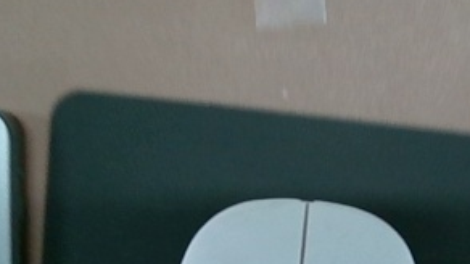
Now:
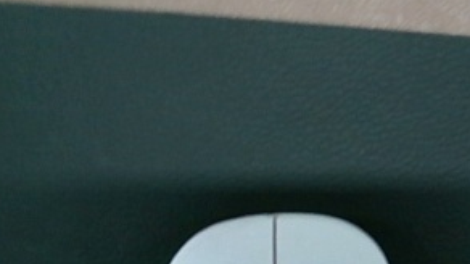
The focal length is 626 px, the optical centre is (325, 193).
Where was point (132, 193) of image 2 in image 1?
[182, 230]
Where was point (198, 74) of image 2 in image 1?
[232, 147]
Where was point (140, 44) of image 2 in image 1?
[191, 125]
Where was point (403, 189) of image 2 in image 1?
hidden
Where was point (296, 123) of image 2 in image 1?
[300, 183]
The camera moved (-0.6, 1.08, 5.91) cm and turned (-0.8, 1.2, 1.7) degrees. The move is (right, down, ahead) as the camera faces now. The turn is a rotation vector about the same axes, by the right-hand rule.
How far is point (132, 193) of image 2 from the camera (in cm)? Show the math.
Same point in image 1: (182, 230)
Lens distortion: small
Corrected for the turn = (182, 230) rotated by (0.8, -1.2, -1.7) degrees = (169, 226)
Shift in x = 169 - 132 = 37 px
Pixels from centre = 169 - 325 = -156 px
Depth = (focal length · move right - pixels from centre · move ahead) / shift = (626 · (-0.6) - (-156) · 5.91) / 37 = (-375.6 - (-921.96)) / 37 = 546.36 / 37 = 14.8 cm
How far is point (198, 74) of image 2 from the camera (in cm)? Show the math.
Same point in image 1: (232, 147)
Lens distortion: small
Corrected for the turn = (232, 147) rotated by (0.8, -1.2, -1.7) degrees = (217, 141)
Shift in y = 141 - 74 = 67 px
Pixels from centre = 141 - 193 = -52 px
Depth = (focal length · move down - pixels from centre · move ahead) / shift = (626 · 1.08 - (-52) · 5.91) / 67 = (676.08 - (-307.32)) / 67 = 983.4 / 67 = 14.7 cm
